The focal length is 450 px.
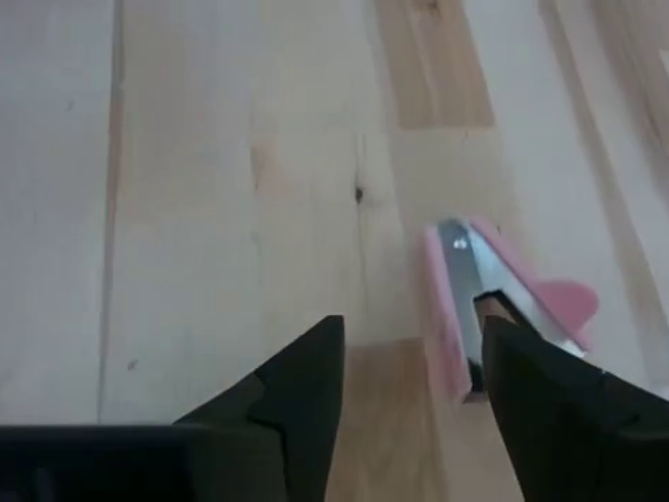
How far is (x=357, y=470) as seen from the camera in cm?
12.2

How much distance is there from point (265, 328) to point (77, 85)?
0.102 meters

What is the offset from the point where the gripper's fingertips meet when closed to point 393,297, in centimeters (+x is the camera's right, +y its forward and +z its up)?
(-0.1, 3.2, 0.6)

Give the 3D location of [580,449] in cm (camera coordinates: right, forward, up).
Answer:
(3.6, 6.2, -2.9)

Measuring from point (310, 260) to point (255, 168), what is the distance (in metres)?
0.036

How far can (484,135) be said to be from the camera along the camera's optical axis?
0.536 feet

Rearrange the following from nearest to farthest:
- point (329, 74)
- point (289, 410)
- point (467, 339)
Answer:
point (289, 410), point (467, 339), point (329, 74)

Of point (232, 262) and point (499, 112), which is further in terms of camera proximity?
point (499, 112)

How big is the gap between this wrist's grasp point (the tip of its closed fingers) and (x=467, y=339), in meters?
0.017

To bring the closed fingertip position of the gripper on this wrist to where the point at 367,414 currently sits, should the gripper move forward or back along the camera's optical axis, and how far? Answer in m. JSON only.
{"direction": "forward", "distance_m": 0.019}

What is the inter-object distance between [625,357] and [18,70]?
0.218m

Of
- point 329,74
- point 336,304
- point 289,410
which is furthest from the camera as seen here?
point 329,74

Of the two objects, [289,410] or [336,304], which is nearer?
[289,410]

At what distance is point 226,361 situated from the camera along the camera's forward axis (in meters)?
0.129

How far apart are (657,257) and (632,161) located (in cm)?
4.0

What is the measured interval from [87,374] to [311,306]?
0.203 ft

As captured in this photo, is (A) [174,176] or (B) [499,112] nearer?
(A) [174,176]

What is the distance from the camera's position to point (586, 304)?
4.53 inches

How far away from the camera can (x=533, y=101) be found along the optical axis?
0.171 meters

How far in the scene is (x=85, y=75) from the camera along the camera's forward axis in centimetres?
15.6

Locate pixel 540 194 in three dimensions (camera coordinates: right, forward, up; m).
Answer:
(0.074, 0.157, 0.020)

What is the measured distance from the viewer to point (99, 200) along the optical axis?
0.142 m

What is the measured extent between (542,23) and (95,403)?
0.215 meters

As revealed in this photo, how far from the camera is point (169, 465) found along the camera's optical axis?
37 mm

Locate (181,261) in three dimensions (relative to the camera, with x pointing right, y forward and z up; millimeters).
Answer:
(-45, 138, -3)

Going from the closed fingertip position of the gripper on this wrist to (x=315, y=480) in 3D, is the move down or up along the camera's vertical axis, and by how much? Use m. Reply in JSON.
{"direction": "down", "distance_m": 0.019}

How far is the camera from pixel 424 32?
0.582ft
